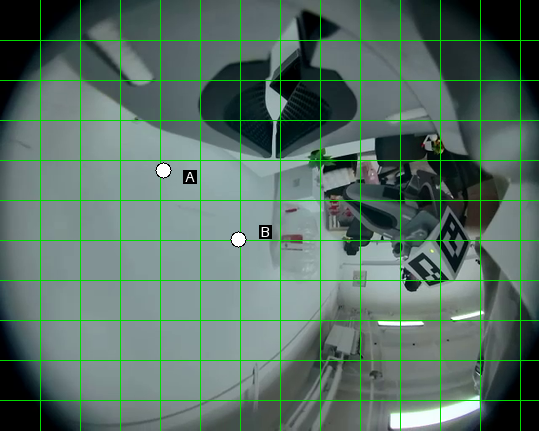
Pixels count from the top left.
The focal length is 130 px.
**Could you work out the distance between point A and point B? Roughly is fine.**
0.45 m

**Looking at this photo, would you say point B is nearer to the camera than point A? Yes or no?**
no

